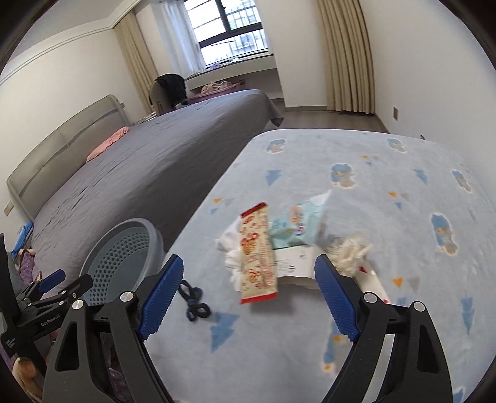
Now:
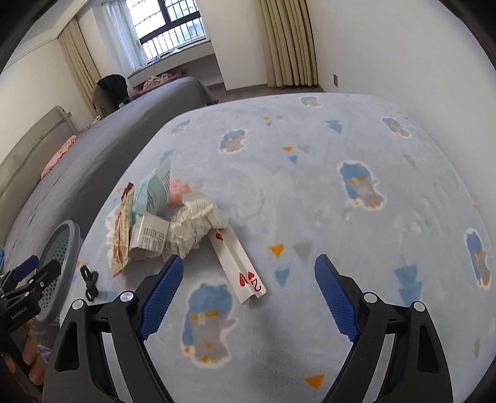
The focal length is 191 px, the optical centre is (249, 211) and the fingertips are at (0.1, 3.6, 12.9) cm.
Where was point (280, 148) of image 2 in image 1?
[386, 192]
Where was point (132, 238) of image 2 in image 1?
[284, 265]
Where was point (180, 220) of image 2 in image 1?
[350, 256]
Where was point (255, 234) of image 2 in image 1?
[382, 268]
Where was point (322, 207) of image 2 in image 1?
[423, 251]
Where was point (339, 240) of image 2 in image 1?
[434, 277]
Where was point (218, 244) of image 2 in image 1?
[361, 275]
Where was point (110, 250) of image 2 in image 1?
[236, 271]
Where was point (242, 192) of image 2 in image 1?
[366, 230]
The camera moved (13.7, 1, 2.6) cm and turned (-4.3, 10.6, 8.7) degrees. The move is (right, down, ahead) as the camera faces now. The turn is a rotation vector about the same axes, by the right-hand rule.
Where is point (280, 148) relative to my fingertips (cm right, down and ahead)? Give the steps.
In image 1: (386, 192)
Lens distortion: too large to triangulate
Estimated depth ≈ 29.3 cm
Right of the camera ≈ 5.0 cm
Down from the camera ≈ -10.2 cm
Offset = (right, down, depth) - fingertips = (5.0, -10.2, 29.3) - (0.1, 3.6, 12.9) = (4.9, -13.8, 16.4) cm
Is that point where the fingertips would close? no
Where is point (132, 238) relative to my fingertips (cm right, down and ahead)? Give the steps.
In image 1: (284, 265)
Lens distortion: too large to triangulate
Estimated depth ≈ 18.0 cm
Right of the camera ≈ -12.8 cm
Down from the camera ≈ 2.9 cm
Offset = (right, down, depth) - fingertips = (-12.8, 2.9, 18.0) - (0.1, 3.6, 12.9) = (-12.9, -0.7, 5.1) cm
Is that point where the fingertips would close? no
